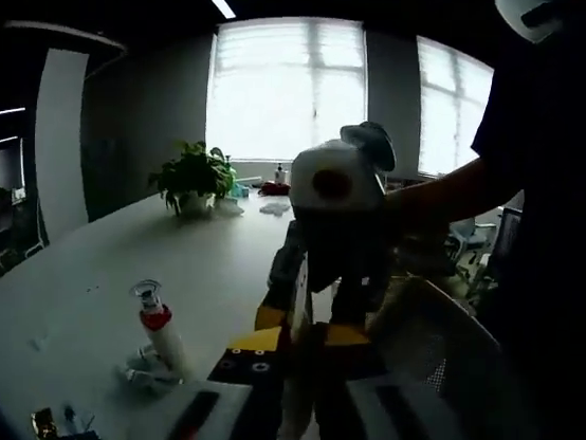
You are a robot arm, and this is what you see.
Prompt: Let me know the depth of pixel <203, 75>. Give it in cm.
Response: From where the picture was taken, pixel <203, 75> is about 206.9 cm away.

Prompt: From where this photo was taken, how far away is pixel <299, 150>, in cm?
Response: In this image, the depth of pixel <299, 150> is roughly 231.0 cm.

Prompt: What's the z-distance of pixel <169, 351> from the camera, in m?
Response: The z-distance from the camera to pixel <169, 351> is 0.229 m.

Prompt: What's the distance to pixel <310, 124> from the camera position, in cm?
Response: Seen from the camera, pixel <310, 124> lies at a depth of 221.6 cm.

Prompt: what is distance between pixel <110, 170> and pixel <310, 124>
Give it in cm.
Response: Pixel <110, 170> and pixel <310, 124> sit about 289.9 cm from each other.

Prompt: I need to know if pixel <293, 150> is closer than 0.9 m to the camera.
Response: no

